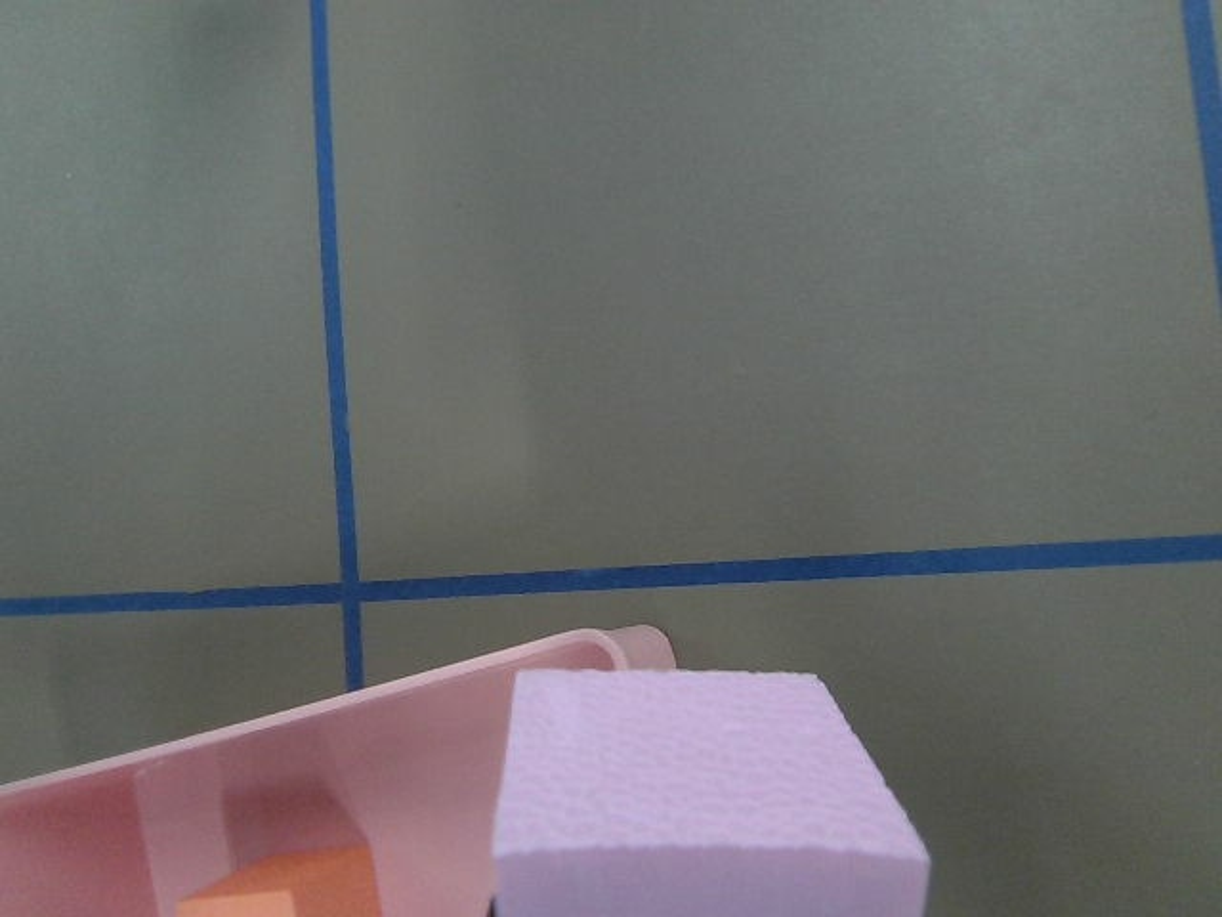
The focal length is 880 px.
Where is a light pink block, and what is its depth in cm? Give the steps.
Pixel: (669, 793)
Edges: (501, 793), (890, 793)
Span in the image = 890 − 501 = 389 px
Actual span ≈ 4.6 cm
Distance from the camera = focal length × actual span / span in the image = 880 × 4.6 / 389 = 10.4 cm
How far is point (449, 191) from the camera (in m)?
0.436
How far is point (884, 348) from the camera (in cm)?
37.4
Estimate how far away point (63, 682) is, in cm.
48.7
